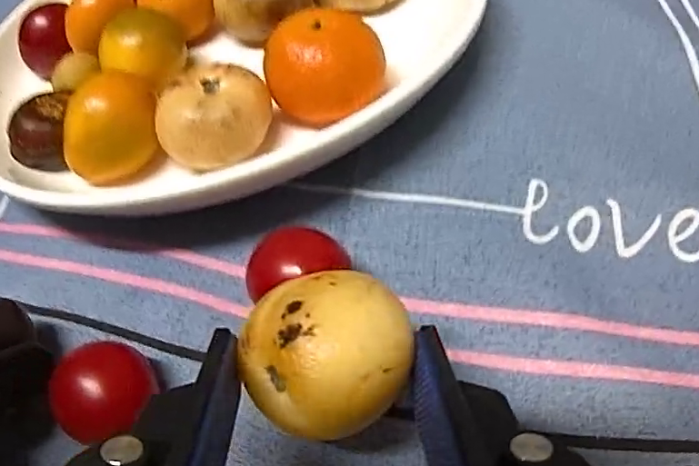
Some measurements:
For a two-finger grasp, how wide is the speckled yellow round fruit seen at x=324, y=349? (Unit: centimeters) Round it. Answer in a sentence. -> Width-wise, the speckled yellow round fruit seen at x=324, y=349 comes in at 4 centimeters.
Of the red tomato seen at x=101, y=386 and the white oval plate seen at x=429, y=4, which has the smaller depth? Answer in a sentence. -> Of the white oval plate seen at x=429, y=4 and the red tomato seen at x=101, y=386, the one nearer the lens is the red tomato.
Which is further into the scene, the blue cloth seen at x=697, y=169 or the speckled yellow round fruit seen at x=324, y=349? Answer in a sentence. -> Of the blue cloth seen at x=697, y=169 and the speckled yellow round fruit seen at x=324, y=349, the more distant from the viewpoint is the blue cloth.
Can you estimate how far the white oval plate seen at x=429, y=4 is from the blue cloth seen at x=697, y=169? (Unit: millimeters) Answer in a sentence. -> The distance of the blue cloth seen at x=697, y=169 from the white oval plate seen at x=429, y=4 is about 136 millimeters.
